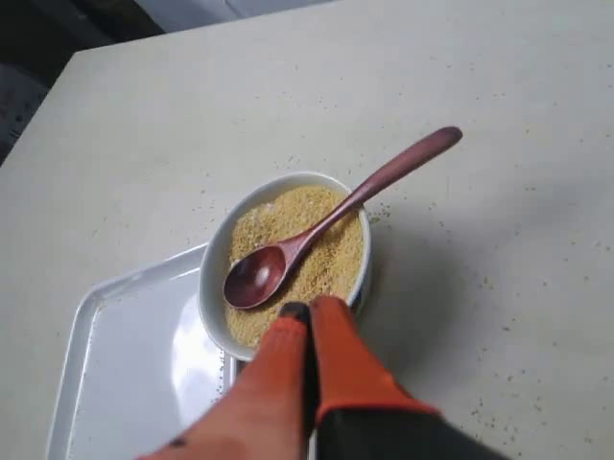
Estimate depth: the point at 538,148. In cm, please. ~29.3 cm
How long would a straight line from the point at 576,391 to the point at 490,318 be in cm? ~5.1 cm
Quick one: the point at 576,391 nearer the lens than the point at 490,318? yes
What depth would a depth sensor at the camera report for the point at 562,288 in cm? ~24.9 cm
From the viewpoint of this shot, is the point at 594,15 under 40 cm away? yes
Guess how far the point at 590,227 is from the lens. In cm, please. ~25.6 cm
How far is the point at 590,227 from the point at 562,288 in cm? ~3.7 cm
